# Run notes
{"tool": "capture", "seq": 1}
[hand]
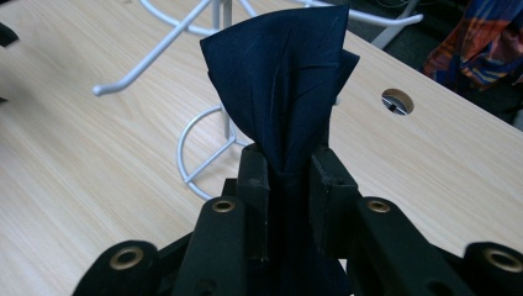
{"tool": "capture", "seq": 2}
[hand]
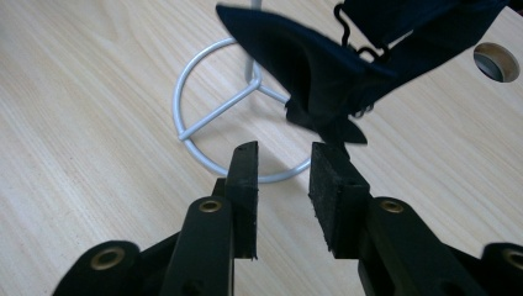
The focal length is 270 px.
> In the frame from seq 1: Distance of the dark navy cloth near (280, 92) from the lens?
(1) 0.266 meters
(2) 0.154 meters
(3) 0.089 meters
(3)
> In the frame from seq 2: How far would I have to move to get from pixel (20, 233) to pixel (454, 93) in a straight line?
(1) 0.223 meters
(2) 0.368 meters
(2)
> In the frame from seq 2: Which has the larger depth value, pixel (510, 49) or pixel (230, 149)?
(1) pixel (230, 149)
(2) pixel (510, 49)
(2)
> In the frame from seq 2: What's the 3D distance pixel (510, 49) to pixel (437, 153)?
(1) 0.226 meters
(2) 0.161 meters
(2)
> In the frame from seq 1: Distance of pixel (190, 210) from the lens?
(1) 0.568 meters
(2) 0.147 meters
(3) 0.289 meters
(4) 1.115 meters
(3)
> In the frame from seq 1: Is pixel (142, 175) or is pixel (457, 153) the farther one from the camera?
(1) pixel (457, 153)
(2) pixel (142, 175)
(1)
